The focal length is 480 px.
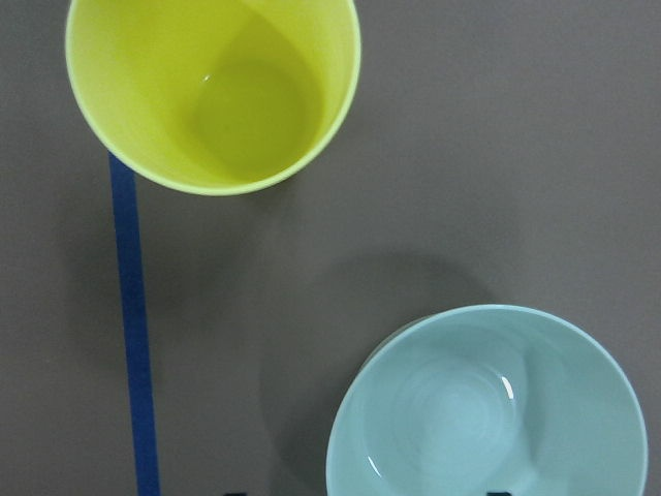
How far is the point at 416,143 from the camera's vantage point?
21.1cm

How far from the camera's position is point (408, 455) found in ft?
0.708

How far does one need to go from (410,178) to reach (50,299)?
6.49 inches

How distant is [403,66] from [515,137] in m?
0.059

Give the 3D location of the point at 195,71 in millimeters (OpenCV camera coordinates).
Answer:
(-55, -73, 195)

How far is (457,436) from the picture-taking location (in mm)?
218

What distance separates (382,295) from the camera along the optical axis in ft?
0.702

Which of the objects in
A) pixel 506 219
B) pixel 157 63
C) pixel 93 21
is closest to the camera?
pixel 93 21

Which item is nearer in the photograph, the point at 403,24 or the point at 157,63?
the point at 157,63

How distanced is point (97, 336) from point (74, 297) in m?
0.020

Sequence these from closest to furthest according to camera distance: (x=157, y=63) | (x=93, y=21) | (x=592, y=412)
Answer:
(x=93, y=21)
(x=157, y=63)
(x=592, y=412)

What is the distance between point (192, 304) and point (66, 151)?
0.084m

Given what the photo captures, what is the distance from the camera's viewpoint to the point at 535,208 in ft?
0.707

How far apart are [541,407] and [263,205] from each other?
0.152 metres

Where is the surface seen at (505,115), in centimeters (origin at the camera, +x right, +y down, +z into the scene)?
(7.7, -6.0, 21.2)

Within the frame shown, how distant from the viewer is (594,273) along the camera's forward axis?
0.218m

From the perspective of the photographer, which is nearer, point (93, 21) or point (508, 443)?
point (93, 21)

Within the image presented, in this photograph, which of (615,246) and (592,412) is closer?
(592,412)

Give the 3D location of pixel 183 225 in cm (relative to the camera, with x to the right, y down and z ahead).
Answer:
(-6.4, -1.1, 20.8)

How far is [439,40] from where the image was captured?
20.9 centimetres

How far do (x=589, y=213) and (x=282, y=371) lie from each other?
155 millimetres

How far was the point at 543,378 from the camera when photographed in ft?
0.690

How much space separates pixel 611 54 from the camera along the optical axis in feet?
0.700
